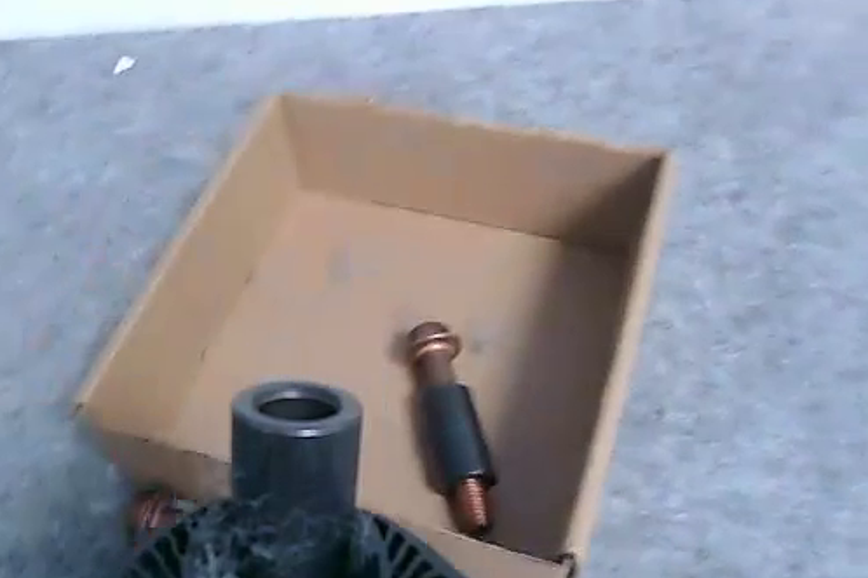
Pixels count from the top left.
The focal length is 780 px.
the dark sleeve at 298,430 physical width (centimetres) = 1.8
